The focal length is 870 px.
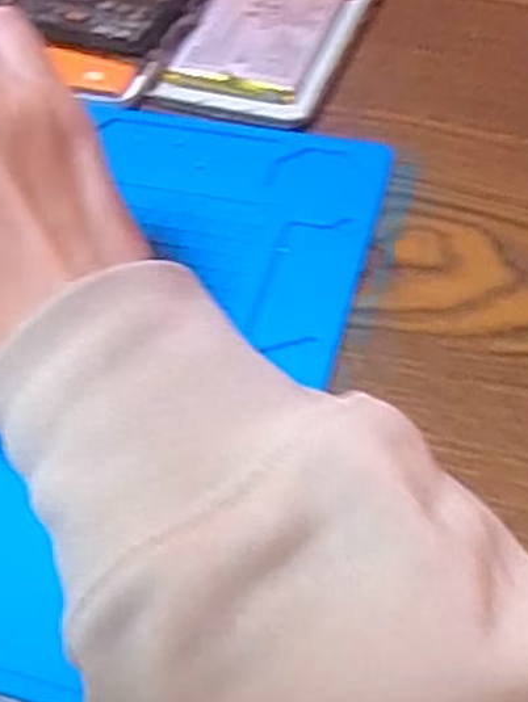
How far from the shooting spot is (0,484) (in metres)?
0.26

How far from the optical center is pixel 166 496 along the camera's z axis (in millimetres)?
188

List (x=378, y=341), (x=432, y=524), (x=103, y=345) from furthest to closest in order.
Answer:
1. (x=378, y=341)
2. (x=103, y=345)
3. (x=432, y=524)

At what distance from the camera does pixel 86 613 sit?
0.599 ft

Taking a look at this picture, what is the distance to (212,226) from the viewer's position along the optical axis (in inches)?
12.60

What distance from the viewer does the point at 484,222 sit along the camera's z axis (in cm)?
31.6

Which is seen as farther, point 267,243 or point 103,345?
point 267,243

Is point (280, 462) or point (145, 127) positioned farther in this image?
point (145, 127)

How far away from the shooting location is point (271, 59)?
376 mm

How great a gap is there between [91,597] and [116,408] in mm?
43

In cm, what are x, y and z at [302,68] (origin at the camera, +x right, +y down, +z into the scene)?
(1.6, -12.0, 37.1)

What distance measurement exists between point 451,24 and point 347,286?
0.524ft

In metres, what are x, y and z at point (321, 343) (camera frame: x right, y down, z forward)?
(0.018, -0.003, 0.283)

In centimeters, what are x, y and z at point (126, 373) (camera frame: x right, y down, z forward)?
(-3.3, 0.5, 20.4)

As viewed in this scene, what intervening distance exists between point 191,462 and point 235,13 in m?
0.27

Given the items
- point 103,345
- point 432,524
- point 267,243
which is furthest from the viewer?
point 267,243

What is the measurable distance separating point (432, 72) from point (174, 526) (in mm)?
257

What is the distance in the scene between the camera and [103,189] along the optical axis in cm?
23.1

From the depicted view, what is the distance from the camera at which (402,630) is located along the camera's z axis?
163 millimetres

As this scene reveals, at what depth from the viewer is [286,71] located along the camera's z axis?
1.215ft

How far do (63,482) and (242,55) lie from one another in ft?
0.79

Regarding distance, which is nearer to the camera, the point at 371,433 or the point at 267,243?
the point at 371,433

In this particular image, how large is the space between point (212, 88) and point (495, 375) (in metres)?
0.18
